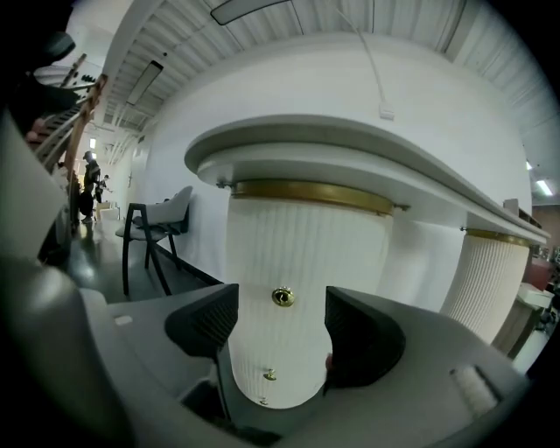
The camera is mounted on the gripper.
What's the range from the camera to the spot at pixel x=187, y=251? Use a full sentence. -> The spot at pixel x=187, y=251 has a depth from the camera of 40.2 inches.
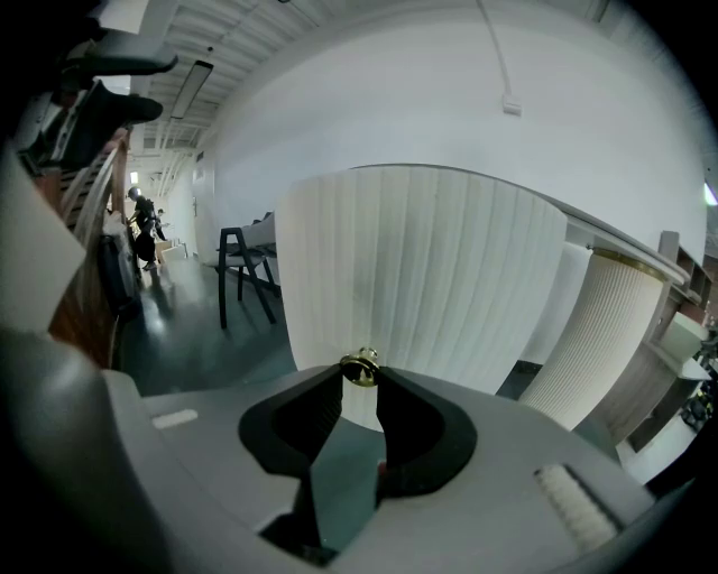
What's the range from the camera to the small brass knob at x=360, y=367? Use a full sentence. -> The small brass knob at x=360, y=367 has a depth from the camera of 4.0 inches.
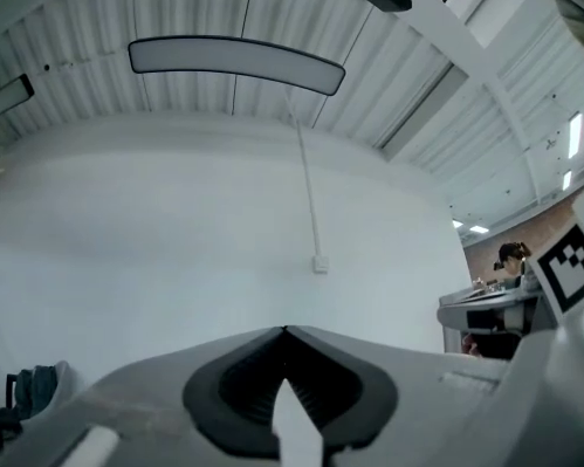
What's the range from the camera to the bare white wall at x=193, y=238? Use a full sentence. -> The bare white wall at x=193, y=238 has a depth from the camera of 31.5 inches.
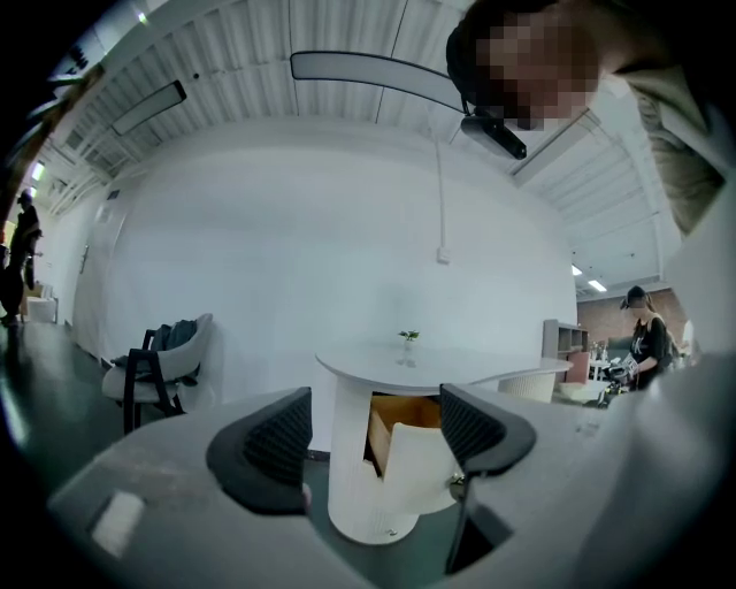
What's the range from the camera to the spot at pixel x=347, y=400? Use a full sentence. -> The spot at pixel x=347, y=400 has a depth from the camera of 16.7 inches.
